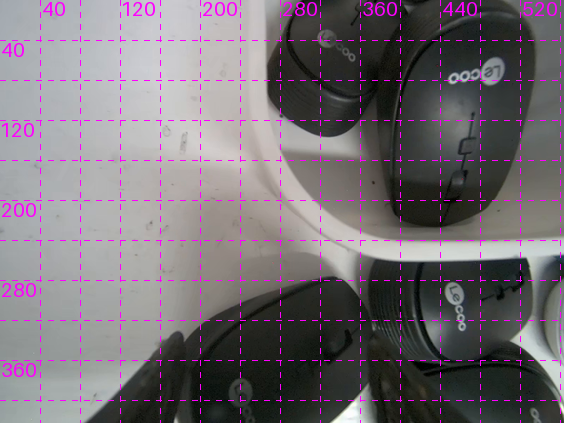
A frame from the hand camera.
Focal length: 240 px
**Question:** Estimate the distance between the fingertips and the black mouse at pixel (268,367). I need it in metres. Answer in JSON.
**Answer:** {"value_m": 0.012}

